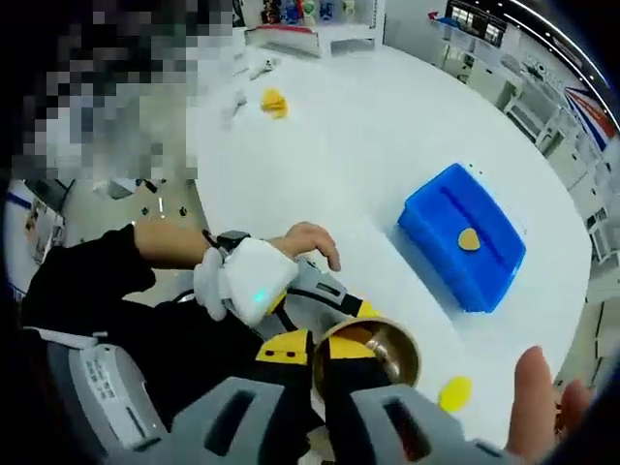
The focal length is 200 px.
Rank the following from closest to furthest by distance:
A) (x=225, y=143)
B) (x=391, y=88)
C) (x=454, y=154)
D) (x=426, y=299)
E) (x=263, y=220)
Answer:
1. (x=426, y=299)
2. (x=263, y=220)
3. (x=454, y=154)
4. (x=225, y=143)
5. (x=391, y=88)

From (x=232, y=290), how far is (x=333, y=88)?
2.188 ft

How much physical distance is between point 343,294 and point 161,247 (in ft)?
0.80

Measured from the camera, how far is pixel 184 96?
27.01 inches

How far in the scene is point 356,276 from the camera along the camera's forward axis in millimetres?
325

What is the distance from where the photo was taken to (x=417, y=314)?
29.3 centimetres

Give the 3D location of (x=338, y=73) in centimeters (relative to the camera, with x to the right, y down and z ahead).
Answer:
(6.8, -61.3, 60.2)

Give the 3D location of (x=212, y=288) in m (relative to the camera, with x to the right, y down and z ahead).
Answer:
(-0.087, 0.044, 0.144)

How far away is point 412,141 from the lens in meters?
0.43

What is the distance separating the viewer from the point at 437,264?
11.86 inches

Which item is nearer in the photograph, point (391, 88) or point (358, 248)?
point (358, 248)

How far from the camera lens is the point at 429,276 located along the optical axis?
1.032ft

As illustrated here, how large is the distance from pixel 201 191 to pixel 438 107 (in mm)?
756

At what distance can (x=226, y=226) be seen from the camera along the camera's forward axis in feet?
1.24

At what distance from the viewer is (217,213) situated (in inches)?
15.33

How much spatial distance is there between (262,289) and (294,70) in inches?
34.21

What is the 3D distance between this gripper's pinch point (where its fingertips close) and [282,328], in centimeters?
10.4

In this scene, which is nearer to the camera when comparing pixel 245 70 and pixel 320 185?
pixel 320 185

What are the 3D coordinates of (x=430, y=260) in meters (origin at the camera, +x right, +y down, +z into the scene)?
(0.189, 0.046, 0.314)

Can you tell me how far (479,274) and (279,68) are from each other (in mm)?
1002

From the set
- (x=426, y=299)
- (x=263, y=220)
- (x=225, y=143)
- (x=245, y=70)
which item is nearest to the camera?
(x=426, y=299)

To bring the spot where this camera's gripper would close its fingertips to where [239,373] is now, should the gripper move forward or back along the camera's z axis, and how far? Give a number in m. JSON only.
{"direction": "back", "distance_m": 0.070}

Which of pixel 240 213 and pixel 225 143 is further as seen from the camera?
pixel 225 143

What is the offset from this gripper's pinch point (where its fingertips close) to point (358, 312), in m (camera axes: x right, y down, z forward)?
(0.032, 0.035, 0.091)

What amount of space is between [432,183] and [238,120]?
0.55m

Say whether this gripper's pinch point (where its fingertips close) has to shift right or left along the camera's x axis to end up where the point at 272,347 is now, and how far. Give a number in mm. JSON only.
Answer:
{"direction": "left", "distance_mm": 33}

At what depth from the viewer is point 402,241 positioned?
0.34 metres
